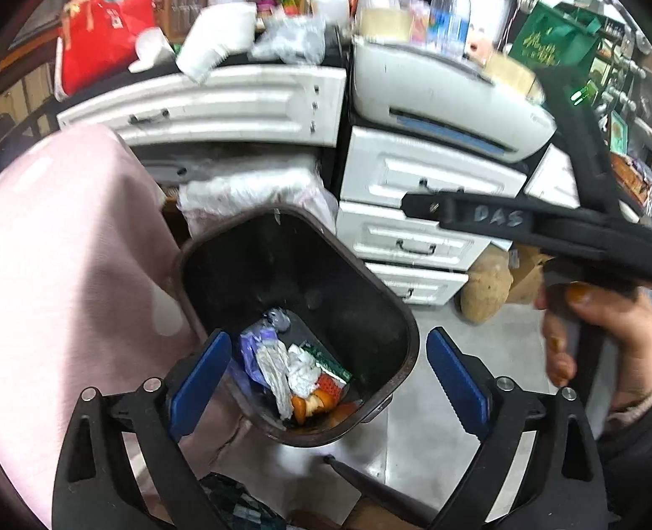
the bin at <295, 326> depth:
0.561 m
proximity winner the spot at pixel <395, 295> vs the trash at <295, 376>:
The spot at pixel <395, 295>
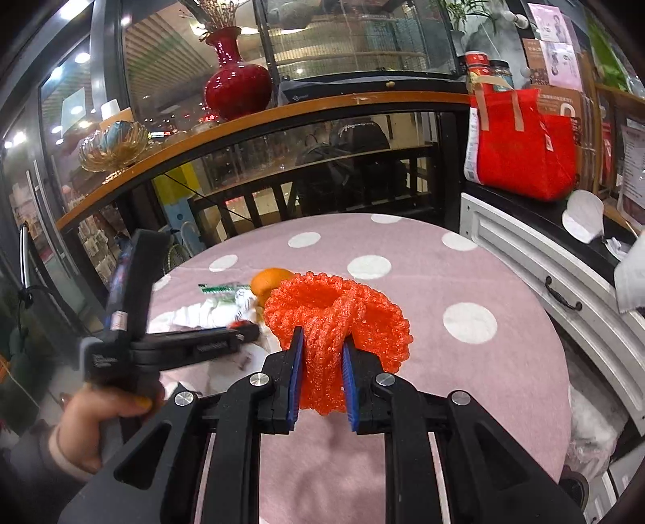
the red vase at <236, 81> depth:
0.567 m
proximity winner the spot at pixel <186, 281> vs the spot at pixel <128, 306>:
The spot at pixel <128, 306>
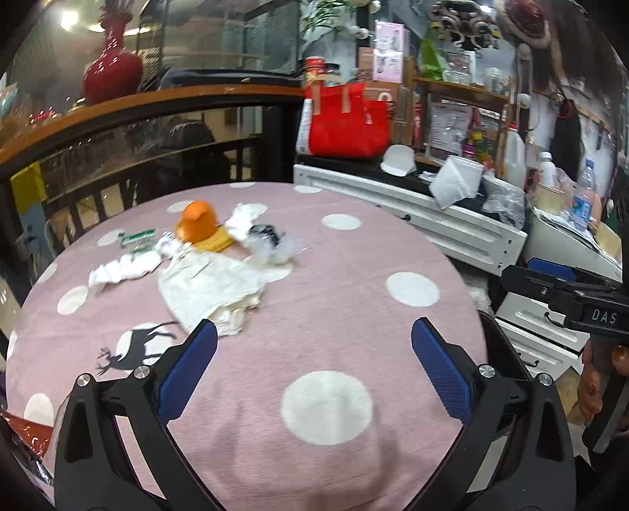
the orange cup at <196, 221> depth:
0.302 m
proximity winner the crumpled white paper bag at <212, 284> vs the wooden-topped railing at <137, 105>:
The crumpled white paper bag
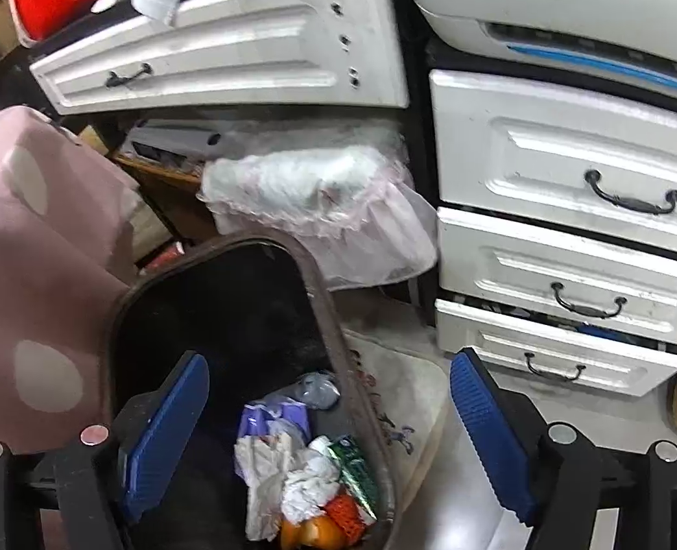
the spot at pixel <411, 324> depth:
0.830 m
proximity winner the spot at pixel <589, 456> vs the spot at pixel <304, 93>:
The spot at pixel <589, 456>
